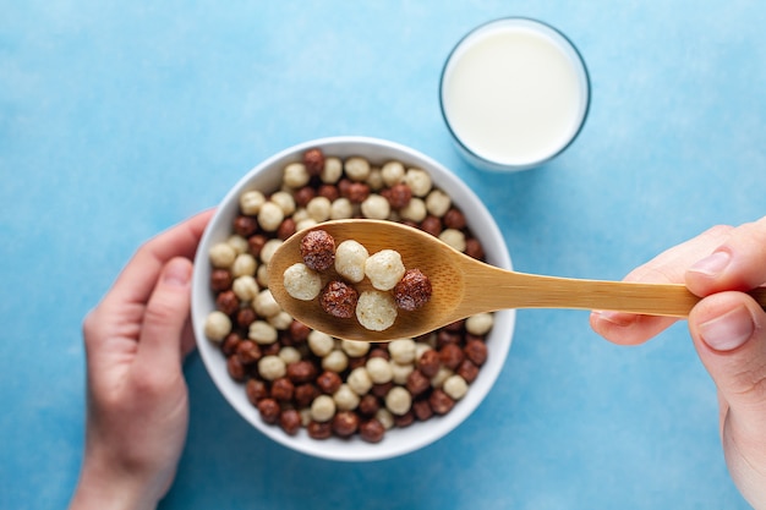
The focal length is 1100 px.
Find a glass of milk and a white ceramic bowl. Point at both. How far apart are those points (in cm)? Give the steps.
Glass of milk: at (514, 94), depth ~ 53.1 cm
White ceramic bowl: at (395, 436), depth ~ 52.4 cm
Difference in the image plane ~ 17.3 cm
Depth difference = 53.1 - 52.4 = 0.7 cm
Straight-line distance = sqrt(difference in the image plane**2 + depth difference**2) = sqrt(17.3**2 + 0.7**2) = 17.3 cm
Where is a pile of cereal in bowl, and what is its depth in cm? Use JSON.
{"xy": [315, 356], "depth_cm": 53.6}
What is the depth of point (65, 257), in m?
0.57
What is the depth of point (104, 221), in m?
0.56
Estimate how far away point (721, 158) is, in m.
0.56
